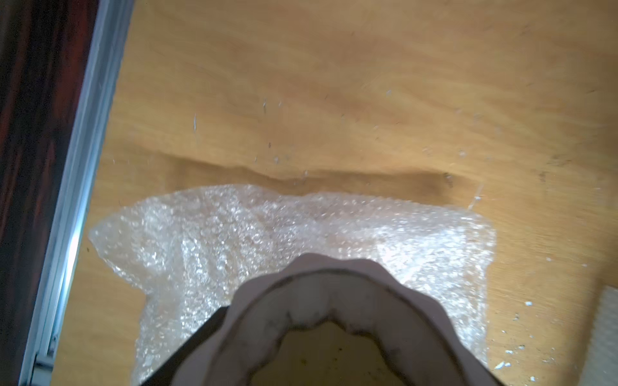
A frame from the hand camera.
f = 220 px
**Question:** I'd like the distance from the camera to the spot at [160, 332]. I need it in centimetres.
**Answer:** 22.0cm from the camera.

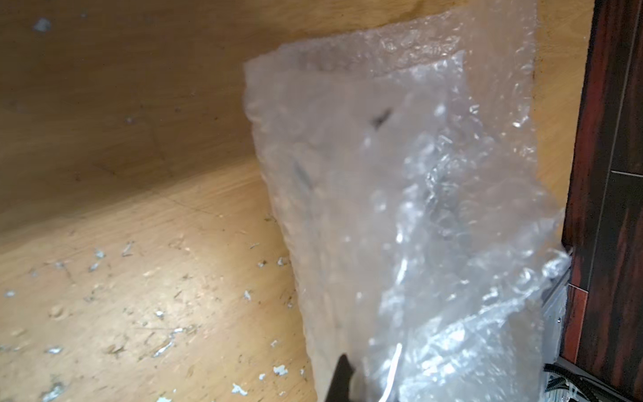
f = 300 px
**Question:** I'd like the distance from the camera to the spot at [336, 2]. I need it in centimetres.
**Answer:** 15.4cm from the camera.

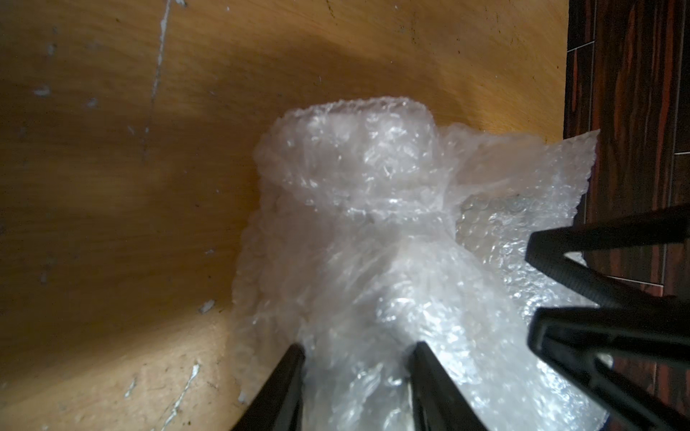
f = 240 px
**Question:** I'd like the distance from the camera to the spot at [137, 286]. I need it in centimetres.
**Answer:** 10.0cm from the camera.

